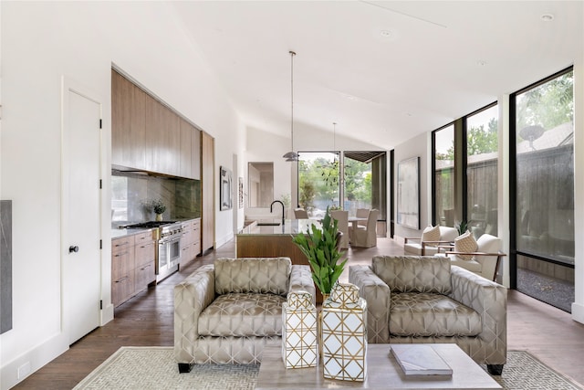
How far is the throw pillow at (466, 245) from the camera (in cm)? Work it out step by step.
Opposite edges: (467, 230), (467, 260)
Physical size ≈ 38.2 cm
Apparent size = 260 - 230 = 30 px
Focal length ≈ 350 px
Depth = focal length * physical size / apparent size = 350 * 38.2 / 30 = 445.7 cm
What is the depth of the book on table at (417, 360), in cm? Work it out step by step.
Opposite edges: (391, 346), (452, 374)
Physical size ≈ 32.6 cm
Apparent size = sqrt((452 - 391)^2 + (374 - 346)^2) = 67 px
Depth = focal length * physical size / apparent size = 350 * 32.6 / 67 = 170.3 cm
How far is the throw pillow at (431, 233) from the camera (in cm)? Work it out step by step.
Opposite edges: (421, 235), (440, 235)
Physical size ≈ 31.6 cm
Apparent size = 440 - 421 = 19 px
Depth = focal length * physical size / apparent size = 350 * 31.6 / 19 = 582.1 cm
